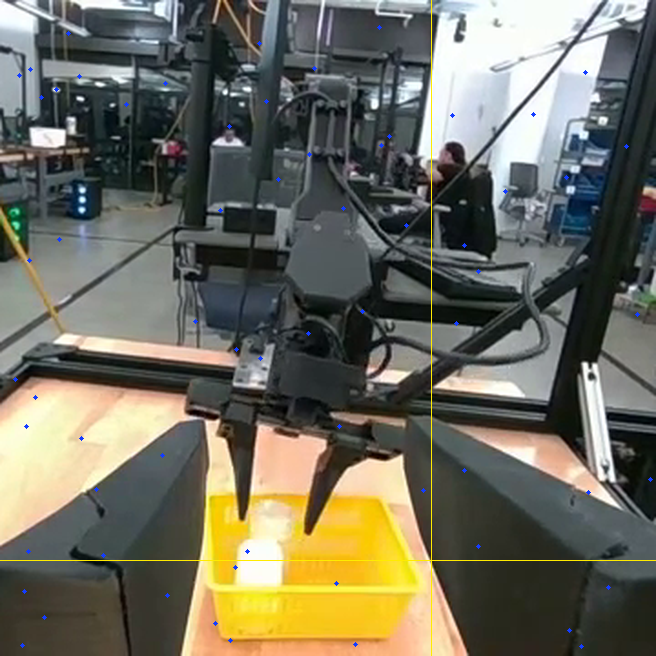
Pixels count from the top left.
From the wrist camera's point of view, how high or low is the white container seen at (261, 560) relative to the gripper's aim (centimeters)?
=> down by 23.5 centimetres
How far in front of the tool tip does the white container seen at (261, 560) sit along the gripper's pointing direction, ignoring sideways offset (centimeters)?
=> about 23.8 centimetres
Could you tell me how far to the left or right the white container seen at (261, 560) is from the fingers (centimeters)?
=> left by 0.5 centimetres
